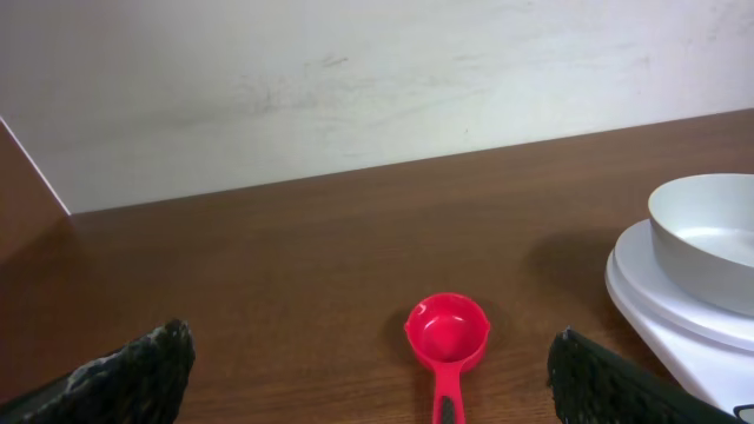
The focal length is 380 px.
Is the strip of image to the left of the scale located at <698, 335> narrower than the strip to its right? no
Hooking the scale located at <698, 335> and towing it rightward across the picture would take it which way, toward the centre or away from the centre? away from the centre
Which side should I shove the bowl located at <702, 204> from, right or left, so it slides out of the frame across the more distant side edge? right
